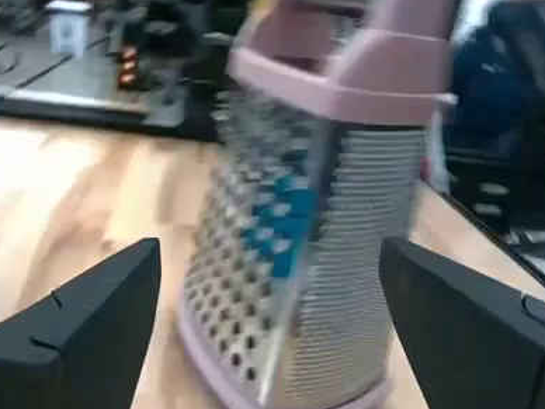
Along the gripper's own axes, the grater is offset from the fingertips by 2.9 cm right, 1.0 cm up and 10.0 cm forward.
